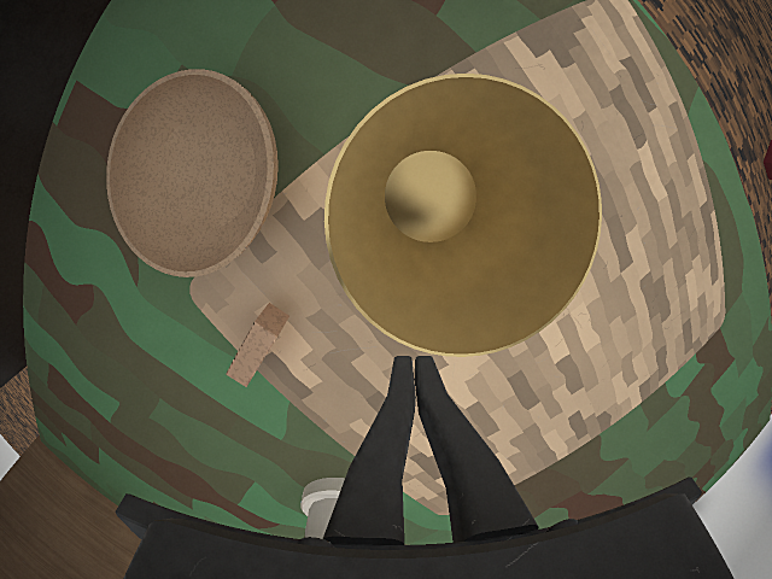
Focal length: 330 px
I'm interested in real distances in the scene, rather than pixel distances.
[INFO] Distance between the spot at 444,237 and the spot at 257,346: 143 mm
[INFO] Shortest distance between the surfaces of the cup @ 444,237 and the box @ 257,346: 90 mm
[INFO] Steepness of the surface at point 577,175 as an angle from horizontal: 85°
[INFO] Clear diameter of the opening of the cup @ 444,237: 97 mm
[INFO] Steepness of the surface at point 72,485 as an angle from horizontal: 90°
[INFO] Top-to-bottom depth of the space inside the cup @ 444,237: 105 mm
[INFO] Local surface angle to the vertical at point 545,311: 5°
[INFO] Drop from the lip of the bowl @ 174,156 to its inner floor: 32 mm
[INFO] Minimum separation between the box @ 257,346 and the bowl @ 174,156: 41 mm
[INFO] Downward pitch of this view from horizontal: 69°
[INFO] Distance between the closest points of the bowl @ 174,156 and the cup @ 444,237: 50 mm
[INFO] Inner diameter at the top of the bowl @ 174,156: 120 mm
